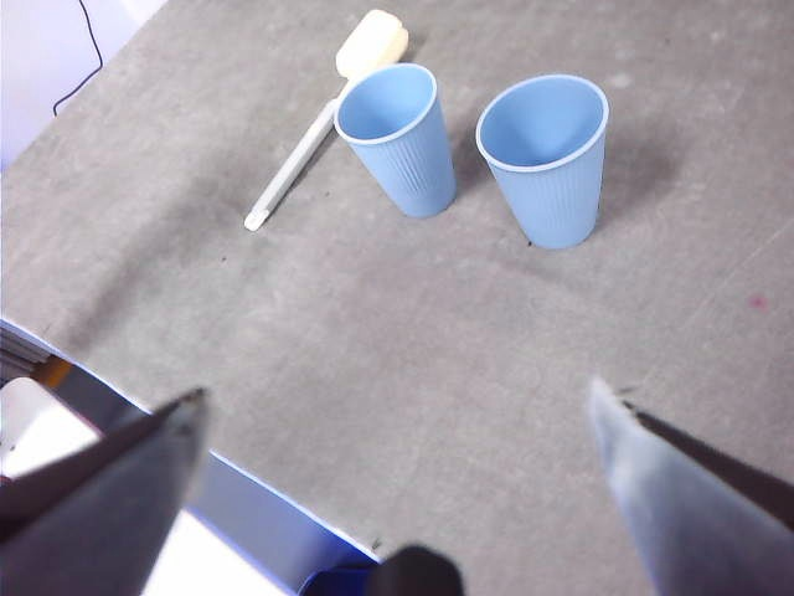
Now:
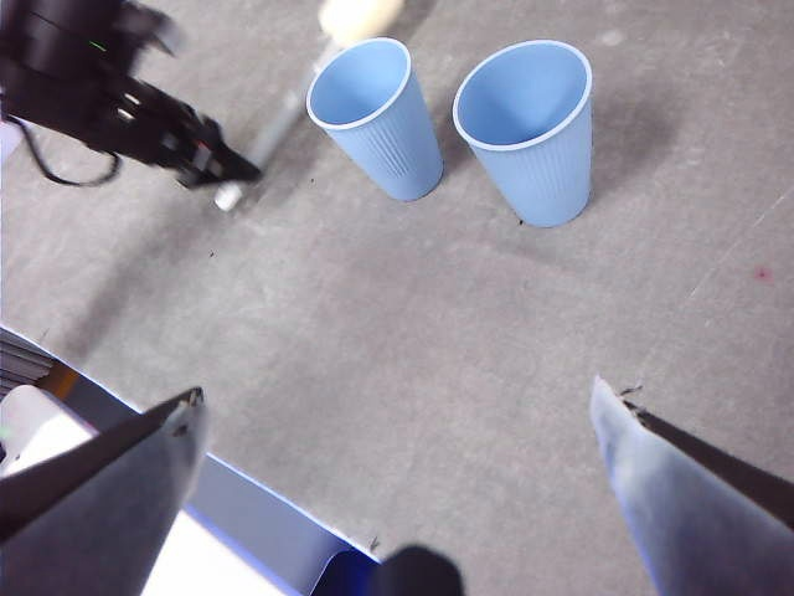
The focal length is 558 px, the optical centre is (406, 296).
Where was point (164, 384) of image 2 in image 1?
[169, 382]
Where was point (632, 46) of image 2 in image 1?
[639, 89]
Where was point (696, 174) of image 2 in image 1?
[697, 208]
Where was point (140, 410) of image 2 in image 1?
[143, 407]
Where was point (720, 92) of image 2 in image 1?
[720, 135]
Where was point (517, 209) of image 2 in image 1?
[527, 230]
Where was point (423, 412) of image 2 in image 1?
[429, 419]
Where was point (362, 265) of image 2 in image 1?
[374, 276]
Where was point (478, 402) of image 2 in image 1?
[483, 411]
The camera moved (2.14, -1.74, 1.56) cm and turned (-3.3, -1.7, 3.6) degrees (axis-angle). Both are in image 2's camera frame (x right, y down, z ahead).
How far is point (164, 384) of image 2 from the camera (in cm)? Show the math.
Same point in image 1: (169, 382)
Lens distortion: small
Without the rotation = (169, 382) rotated by (3.3, 1.7, -3.6) degrees = (195, 362)
Parallax in x = 195 - 164 = 31 px
Pixels from centre = 195 - 406 = -211 px
Depth = (focal length * move right - pixels from centre * move ahead) / parallax = (558 * 2.14 - (-211) * 1.56) / 31 = (1194.12 - (-329.16)) / 31 = 1523.28 / 31 = 49.1 cm
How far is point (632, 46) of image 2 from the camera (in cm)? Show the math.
Same point in image 1: (639, 89)
Lens distortion: small
Without the rotation = (639, 89) rotated by (3.3, 1.7, -3.6) degrees = (650, 33)
Parallax in x = 650 - 632 = 18 px
Pixels from centre = 650 - 406 = 244 px
Depth = (focal length * move right - pixels from centre * move ahead) / parallax = (558 * 2.14 - 244 * 1.56) / 18 = (1194.12 - 380.64) / 18 = 813.48 / 18 = 45.2 cm
